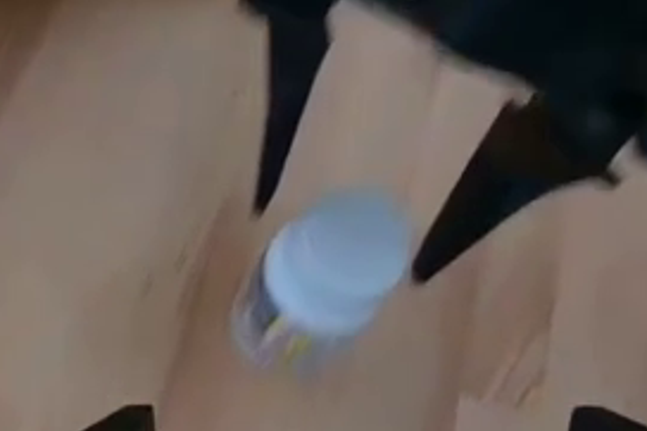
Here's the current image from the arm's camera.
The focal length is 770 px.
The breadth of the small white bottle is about 5 cm.
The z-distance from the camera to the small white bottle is 27 cm.
